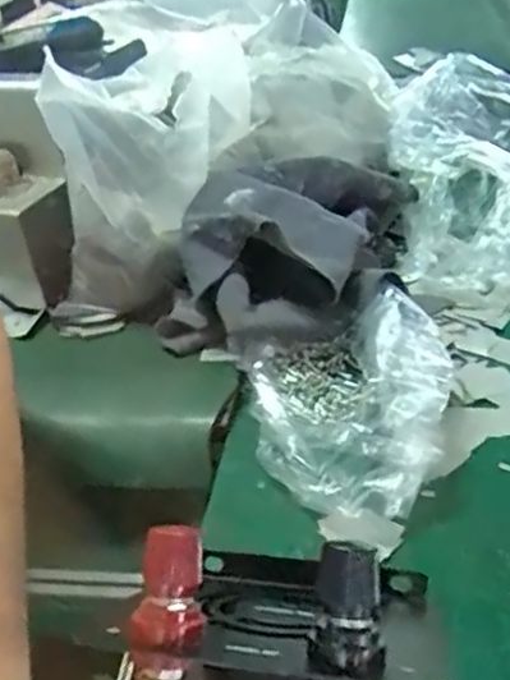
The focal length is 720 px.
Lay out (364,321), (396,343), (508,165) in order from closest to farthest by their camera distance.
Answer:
(396,343) < (364,321) < (508,165)

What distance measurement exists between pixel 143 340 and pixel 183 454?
104 millimetres

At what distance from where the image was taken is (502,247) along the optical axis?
0.485 m

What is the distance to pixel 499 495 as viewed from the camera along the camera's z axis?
13.74 inches

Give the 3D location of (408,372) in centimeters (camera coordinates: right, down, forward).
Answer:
(7.7, 1.6, 36.2)

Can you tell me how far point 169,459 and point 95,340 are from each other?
120 millimetres

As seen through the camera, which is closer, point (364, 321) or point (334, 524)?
point (334, 524)

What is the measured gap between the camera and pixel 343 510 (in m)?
0.331

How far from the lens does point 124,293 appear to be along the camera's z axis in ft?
1.588

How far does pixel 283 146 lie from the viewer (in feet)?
1.852

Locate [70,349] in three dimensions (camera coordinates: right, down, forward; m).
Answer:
(-0.122, 0.006, 0.482)

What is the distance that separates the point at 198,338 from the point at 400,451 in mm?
165

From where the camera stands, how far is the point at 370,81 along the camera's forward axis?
2.214ft

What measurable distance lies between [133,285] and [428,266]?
20.7cm

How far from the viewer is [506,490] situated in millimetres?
350

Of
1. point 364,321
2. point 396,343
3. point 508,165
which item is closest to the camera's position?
point 396,343

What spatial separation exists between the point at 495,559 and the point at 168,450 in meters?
0.178

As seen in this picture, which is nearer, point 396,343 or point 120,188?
point 396,343

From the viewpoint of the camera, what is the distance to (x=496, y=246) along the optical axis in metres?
0.490

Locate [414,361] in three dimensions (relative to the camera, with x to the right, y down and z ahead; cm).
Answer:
(8.2, 1.1, 36.6)

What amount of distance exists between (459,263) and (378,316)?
0.402 ft

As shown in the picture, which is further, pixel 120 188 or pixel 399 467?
pixel 120 188

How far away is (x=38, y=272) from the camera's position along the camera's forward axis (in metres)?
0.495
